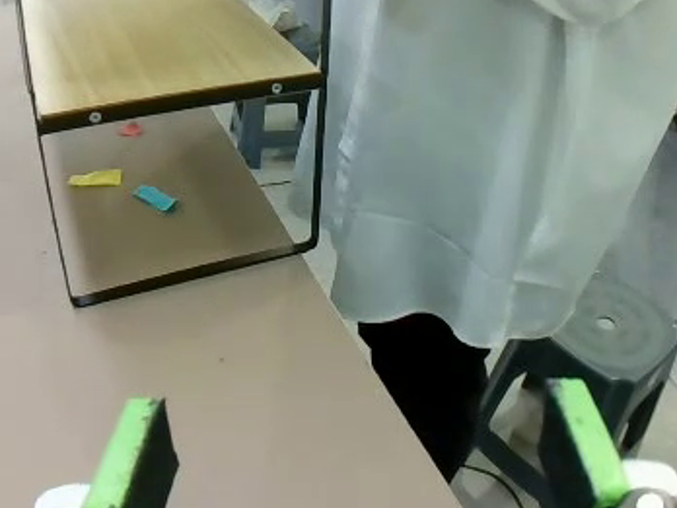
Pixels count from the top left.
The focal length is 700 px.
Which would the camera see as farther away: pixel (561, 14) or pixel (483, 308)? Answer in a sentence.
=> Of pixel (561, 14) and pixel (483, 308), the camera is farther from pixel (483, 308).
Depth-wise, how much farther is pixel (642, 61) than pixel (401, 479)? Report lengths in cm. Answer in a sentence.
=> How much farther pixel (642, 61) is than pixel (401, 479) from the camera: 7.2 cm.
Along the viewing direction, how far away is pixel (502, 197)? Report lengths in cm. Answer in a sentence.
=> In this image, the depth of pixel (502, 197) is roughly 58.5 cm.
Between pixel (650, 394) and pixel (49, 372), what's closest to the camera? Answer in a sentence.
=> Depth-wise, of pixel (650, 394) and pixel (49, 372), the nearer is pixel (49, 372).
What is the true 3D distance from pixel (502, 197) to pixel (401, 479)? Report lengths in cm. Answer in a sentence.
=> In the real scene, pixel (502, 197) and pixel (401, 479) are separated by 27.1 cm, point to point.
